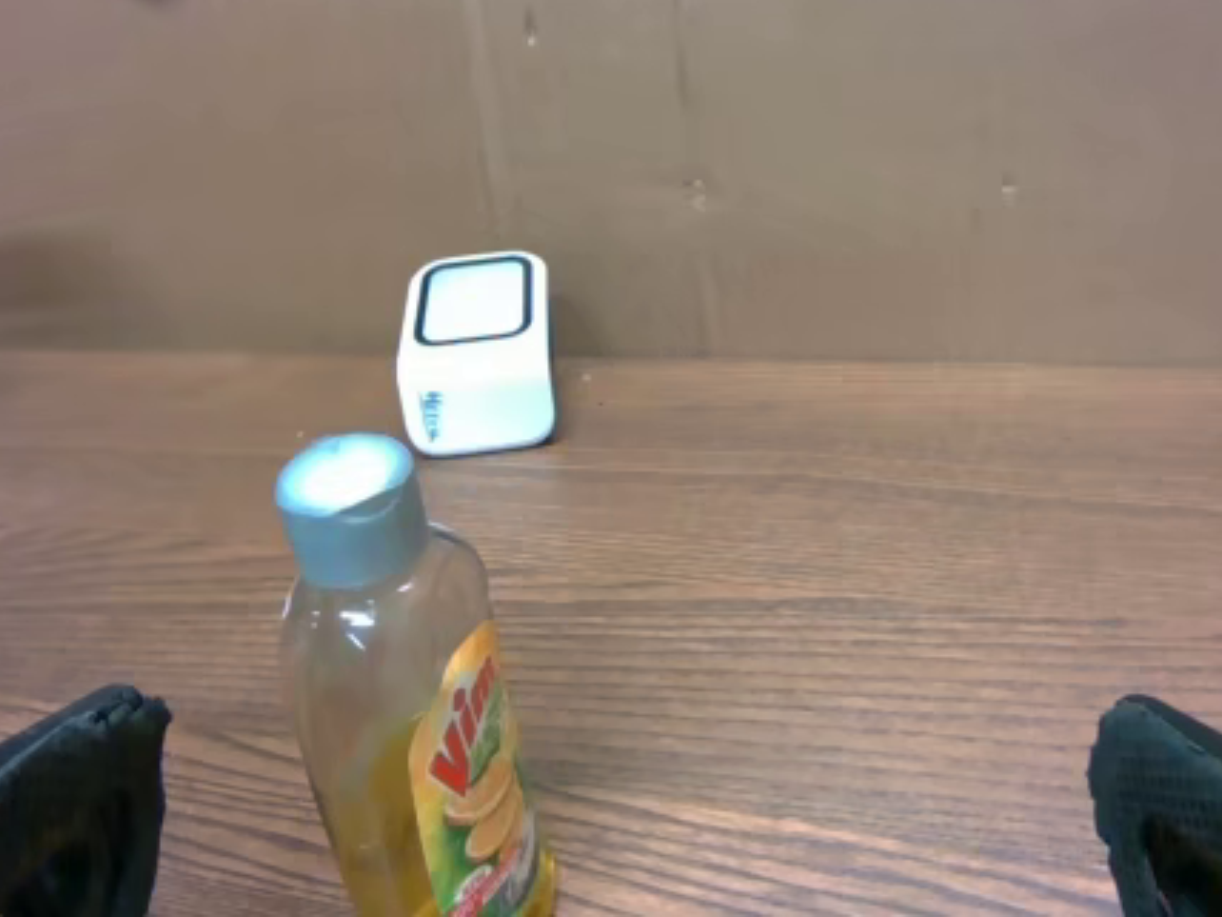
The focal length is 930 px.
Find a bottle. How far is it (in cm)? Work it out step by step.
Location: (389, 658)
Opposite edges: (293, 712), (499, 661)
Span in the image = √((499 - 293)² + (712 - 661)²) = 212 px
True span ≈ 4.9 cm
Distance = focal length · true span / span in the image = 930 · 4.9 / 212 = 21.5 cm
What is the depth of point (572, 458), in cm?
54.3
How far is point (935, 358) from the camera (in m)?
0.613
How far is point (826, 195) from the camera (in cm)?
58.6
